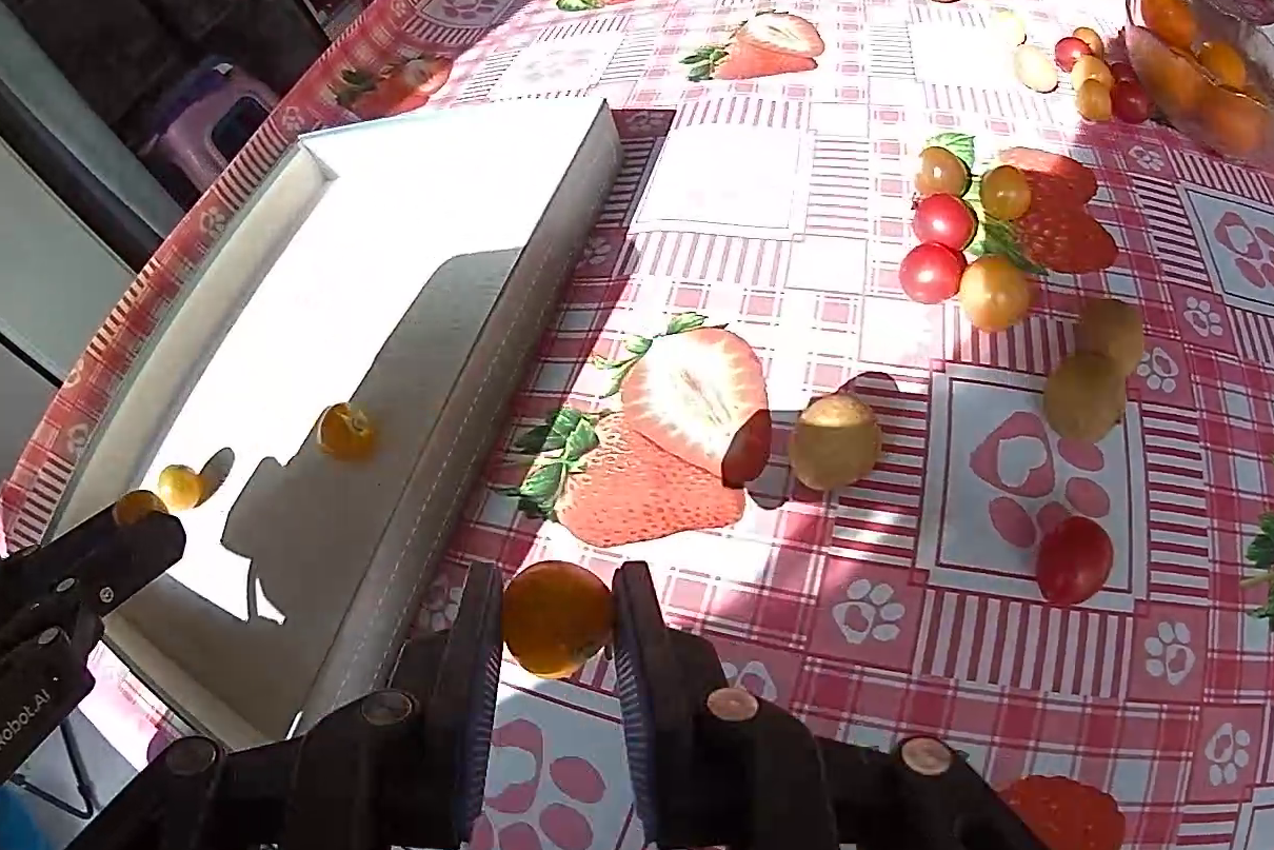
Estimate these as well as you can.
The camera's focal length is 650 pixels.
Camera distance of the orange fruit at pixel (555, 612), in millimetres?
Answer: 115
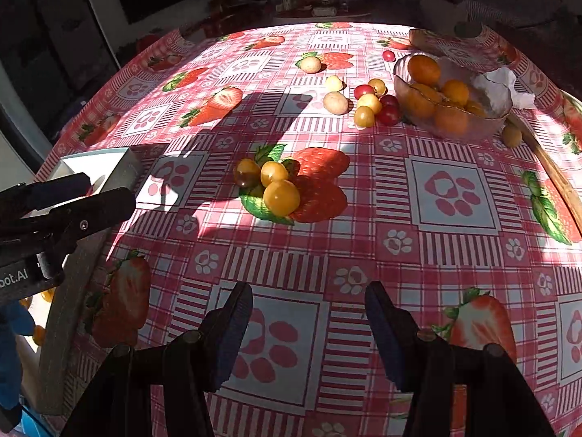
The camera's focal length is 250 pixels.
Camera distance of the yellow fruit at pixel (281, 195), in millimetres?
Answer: 160
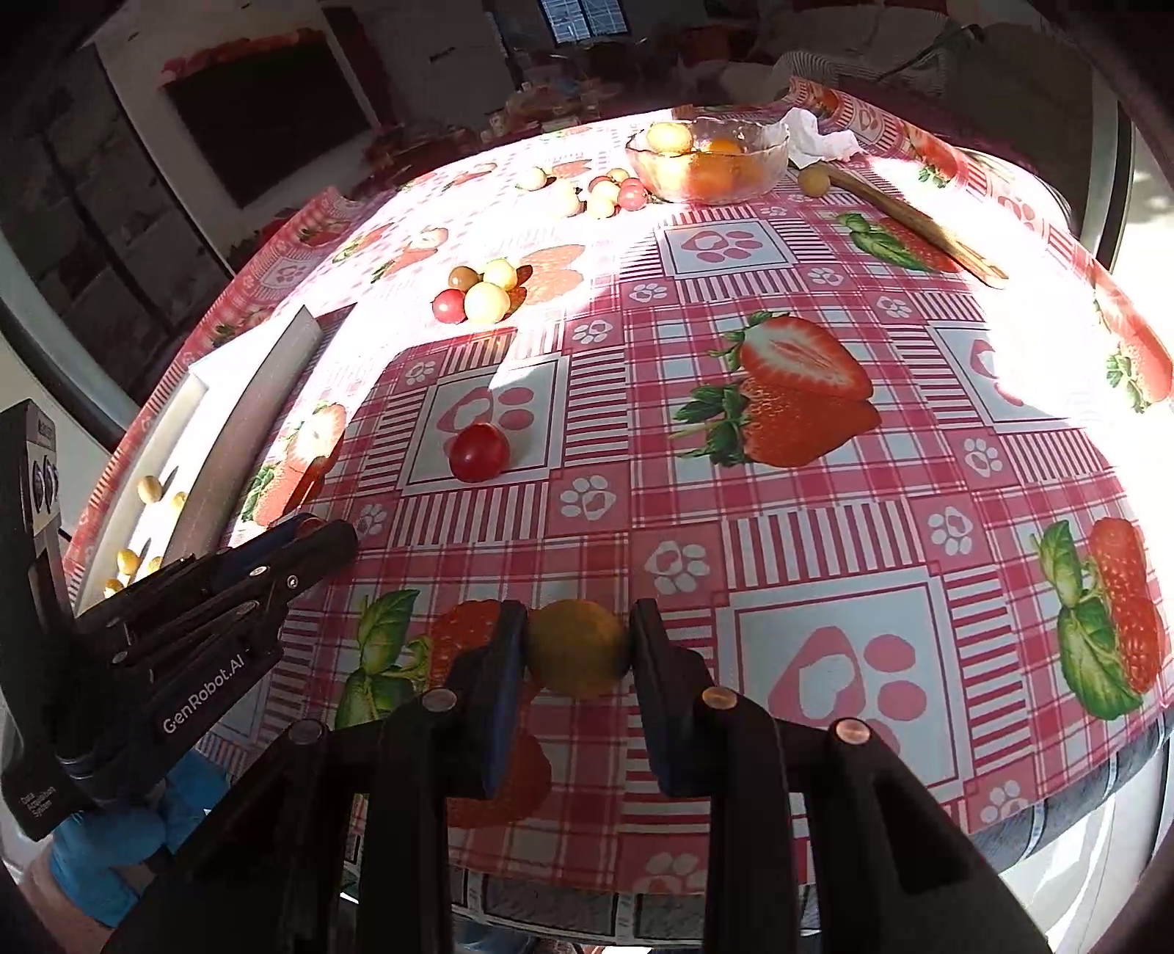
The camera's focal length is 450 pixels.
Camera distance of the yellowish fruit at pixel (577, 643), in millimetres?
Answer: 106
